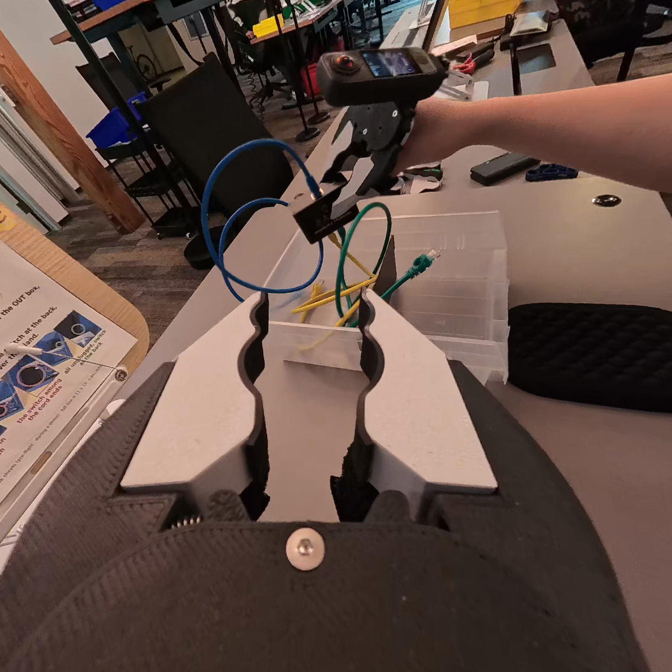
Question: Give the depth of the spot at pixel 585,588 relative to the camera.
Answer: 5.4 cm

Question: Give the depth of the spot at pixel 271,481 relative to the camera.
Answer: 37.0 cm

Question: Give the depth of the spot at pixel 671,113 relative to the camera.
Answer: 27.0 cm

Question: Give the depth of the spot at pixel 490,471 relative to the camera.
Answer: 6.8 cm

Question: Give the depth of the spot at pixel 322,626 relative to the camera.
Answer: 4.4 cm

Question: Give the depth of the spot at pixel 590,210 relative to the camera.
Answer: 52.9 cm

